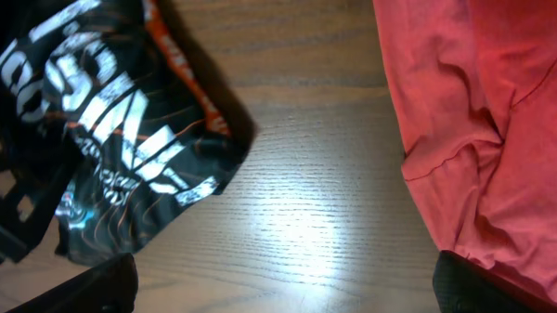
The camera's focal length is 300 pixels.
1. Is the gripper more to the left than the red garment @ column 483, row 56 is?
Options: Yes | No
Yes
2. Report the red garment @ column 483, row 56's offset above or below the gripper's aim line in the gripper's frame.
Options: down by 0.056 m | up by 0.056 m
up by 0.056 m
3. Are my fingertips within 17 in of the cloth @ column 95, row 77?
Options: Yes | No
Yes
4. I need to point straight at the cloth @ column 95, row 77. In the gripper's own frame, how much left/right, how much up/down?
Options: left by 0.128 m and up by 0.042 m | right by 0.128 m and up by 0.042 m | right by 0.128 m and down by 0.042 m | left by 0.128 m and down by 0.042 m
left by 0.128 m and up by 0.042 m
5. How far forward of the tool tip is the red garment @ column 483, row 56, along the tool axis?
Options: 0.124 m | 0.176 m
0.124 m
